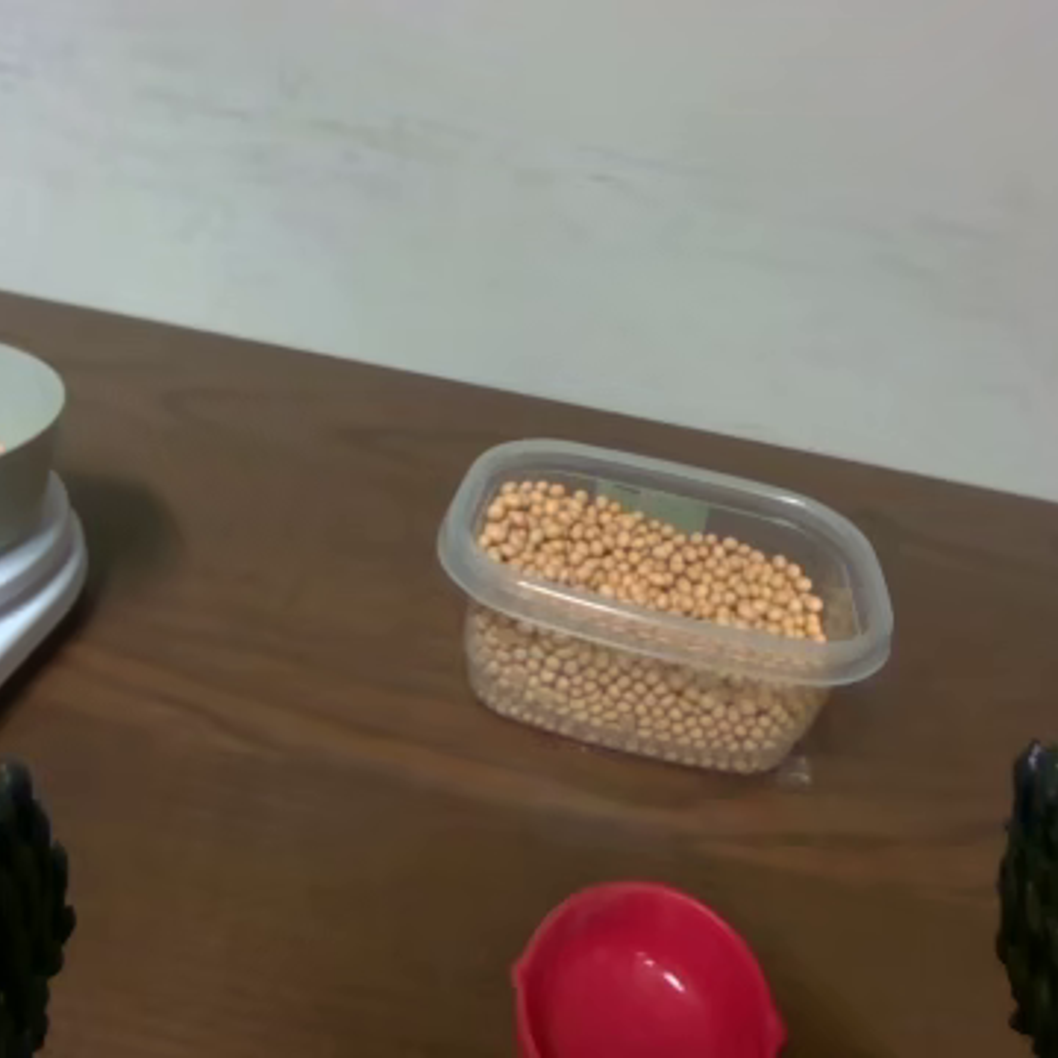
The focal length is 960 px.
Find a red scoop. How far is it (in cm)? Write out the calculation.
Location: (636, 974)
Edge pixels: (515, 969), (759, 969)
Span in pixels = 759 - 515 = 244 px
True span: about 6.2 cm
Depth = focal length * true span / span in pixels = 960 * 6.2 / 244 = 24.4 cm
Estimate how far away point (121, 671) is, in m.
0.355
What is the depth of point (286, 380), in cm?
59.7
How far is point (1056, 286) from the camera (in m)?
0.555
